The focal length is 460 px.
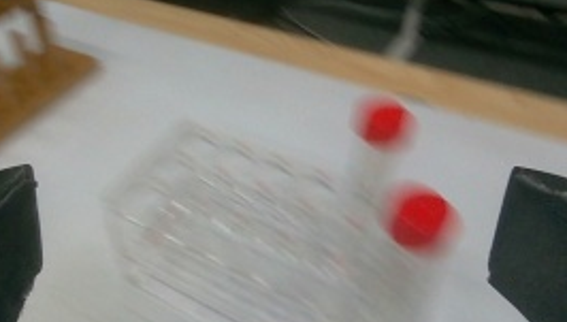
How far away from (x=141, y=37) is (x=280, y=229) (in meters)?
0.300

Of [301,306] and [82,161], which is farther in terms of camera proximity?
[82,161]

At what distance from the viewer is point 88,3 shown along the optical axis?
23.51 inches

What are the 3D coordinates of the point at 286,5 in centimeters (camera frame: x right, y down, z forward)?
(0.7, -61.6, 184.9)

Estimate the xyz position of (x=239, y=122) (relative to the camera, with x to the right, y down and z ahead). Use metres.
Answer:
(-0.038, -0.033, 0.394)

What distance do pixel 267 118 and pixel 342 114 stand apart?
2.56 inches

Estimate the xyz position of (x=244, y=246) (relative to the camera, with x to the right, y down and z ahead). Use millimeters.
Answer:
(-26, 54, 296)

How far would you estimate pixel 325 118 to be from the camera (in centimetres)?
40.5

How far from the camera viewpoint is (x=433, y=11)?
6.326 feet

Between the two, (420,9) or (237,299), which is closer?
(237,299)

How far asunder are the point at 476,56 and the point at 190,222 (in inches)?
65.82

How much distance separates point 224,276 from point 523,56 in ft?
5.827

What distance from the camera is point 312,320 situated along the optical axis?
264 millimetres

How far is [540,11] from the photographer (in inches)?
77.53

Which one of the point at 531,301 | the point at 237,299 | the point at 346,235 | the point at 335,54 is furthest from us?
the point at 335,54

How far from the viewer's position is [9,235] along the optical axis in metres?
0.069

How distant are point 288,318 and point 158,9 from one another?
0.469 meters

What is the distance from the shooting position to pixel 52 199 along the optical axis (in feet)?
1.024

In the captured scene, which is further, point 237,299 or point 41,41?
point 41,41

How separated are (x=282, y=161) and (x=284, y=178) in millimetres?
18

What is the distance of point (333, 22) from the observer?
6.232 feet

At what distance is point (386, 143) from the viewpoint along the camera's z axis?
7.75 inches

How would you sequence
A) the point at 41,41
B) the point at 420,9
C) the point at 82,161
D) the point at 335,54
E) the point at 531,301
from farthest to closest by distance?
1. the point at 420,9
2. the point at 335,54
3. the point at 41,41
4. the point at 82,161
5. the point at 531,301
